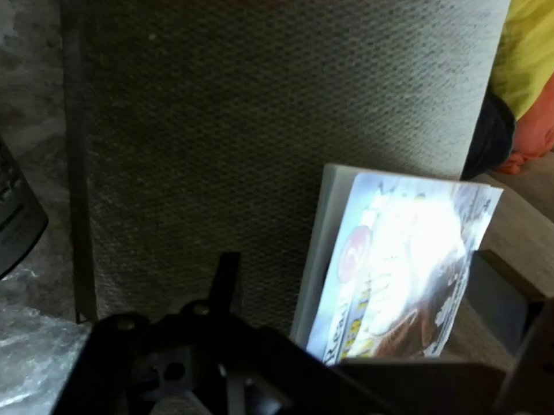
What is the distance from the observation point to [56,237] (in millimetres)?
229

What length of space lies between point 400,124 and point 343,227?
0.191 feet

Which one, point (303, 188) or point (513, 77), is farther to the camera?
point (513, 77)

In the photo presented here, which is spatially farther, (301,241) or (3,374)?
(3,374)

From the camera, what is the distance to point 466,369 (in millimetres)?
93

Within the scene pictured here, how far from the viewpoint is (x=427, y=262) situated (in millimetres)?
238

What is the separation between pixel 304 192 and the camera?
0.567 ft

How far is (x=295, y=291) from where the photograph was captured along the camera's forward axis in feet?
0.624

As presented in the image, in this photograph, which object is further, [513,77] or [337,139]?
[513,77]

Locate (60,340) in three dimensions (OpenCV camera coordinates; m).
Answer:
(-0.125, 0.077, 0.245)

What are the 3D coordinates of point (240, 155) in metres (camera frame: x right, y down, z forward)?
(-0.014, -0.020, 0.166)

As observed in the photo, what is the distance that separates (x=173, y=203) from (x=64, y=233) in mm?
90

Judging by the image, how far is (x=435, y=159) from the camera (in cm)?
21.2

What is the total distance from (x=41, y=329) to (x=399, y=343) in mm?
207

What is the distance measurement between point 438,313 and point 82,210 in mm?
234

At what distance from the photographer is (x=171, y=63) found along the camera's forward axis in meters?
0.160

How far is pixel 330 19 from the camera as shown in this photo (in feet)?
0.495
